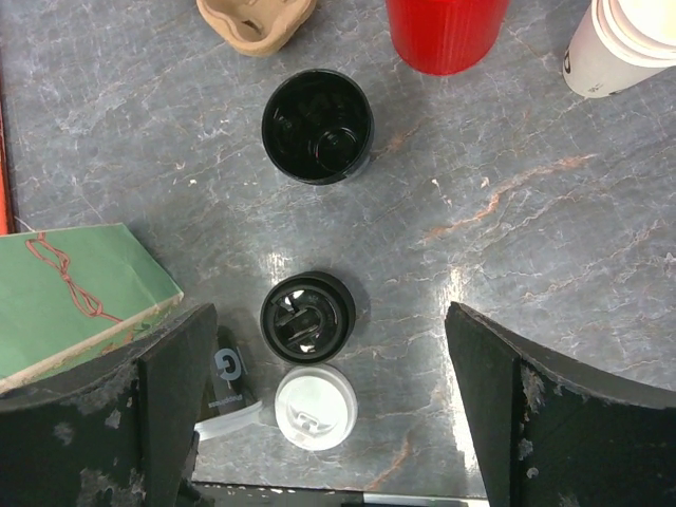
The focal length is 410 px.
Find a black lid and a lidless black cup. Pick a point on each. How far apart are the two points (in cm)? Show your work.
Black lid: pixel (308, 314), depth: about 39.4 cm
Lidless black cup: pixel (318, 116), depth: about 38.2 cm
Gap across the image: about 18.4 cm
Depth gap = 39.4 - 38.2 = 1.2 cm
Distance = sqrt(gap across the image^2 + depth gap^2) = sqrt(18.4^2 + 1.2^2) = 18.4 cm
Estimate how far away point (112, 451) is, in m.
0.080
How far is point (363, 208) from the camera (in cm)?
43.1
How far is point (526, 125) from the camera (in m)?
0.395
